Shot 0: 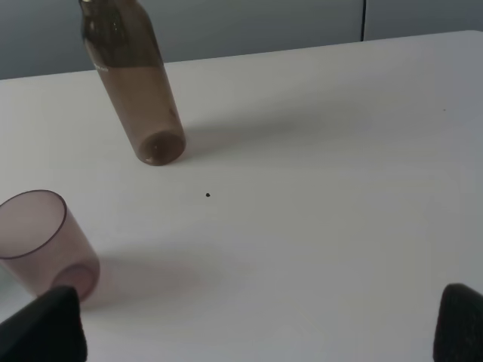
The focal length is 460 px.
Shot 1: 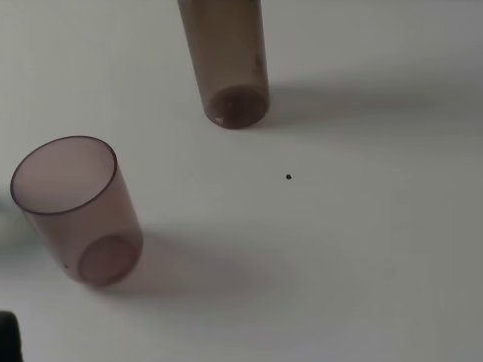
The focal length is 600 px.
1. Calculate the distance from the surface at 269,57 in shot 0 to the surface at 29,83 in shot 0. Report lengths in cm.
About 34.7 centimetres, straight-line.
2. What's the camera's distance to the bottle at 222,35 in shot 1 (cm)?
45.7 centimetres, roughly.
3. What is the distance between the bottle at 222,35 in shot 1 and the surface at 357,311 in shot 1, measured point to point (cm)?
Roughly 22.4 centimetres.
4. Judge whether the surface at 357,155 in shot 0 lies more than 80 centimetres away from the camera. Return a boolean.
False
